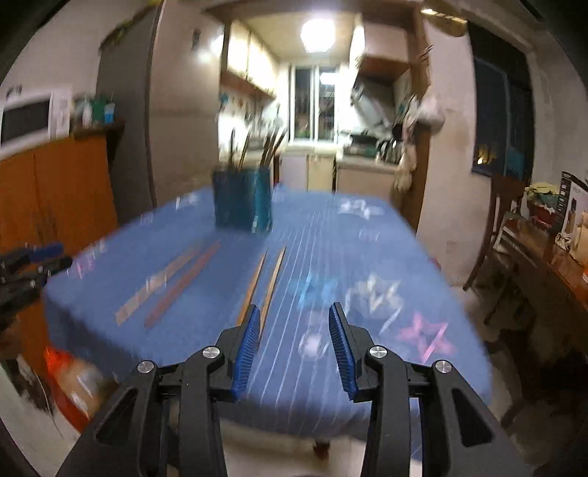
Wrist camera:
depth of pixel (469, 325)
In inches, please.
8in
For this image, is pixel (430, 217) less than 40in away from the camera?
no
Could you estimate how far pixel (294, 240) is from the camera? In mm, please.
438mm
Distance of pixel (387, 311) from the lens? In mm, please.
253mm
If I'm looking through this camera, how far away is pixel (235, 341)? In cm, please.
8cm
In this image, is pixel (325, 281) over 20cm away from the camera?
yes
